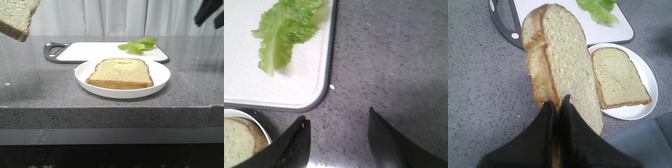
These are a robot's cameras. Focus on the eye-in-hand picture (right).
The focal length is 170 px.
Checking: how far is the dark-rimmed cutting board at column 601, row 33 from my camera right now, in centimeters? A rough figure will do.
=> 45 cm.
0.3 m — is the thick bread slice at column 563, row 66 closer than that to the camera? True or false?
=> True.
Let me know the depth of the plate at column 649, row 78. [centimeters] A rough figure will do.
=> 40 cm.
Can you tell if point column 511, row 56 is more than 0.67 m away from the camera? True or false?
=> False.
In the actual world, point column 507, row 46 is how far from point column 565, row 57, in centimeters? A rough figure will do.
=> 25 cm.
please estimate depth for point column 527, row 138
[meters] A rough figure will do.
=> 0.07 m.
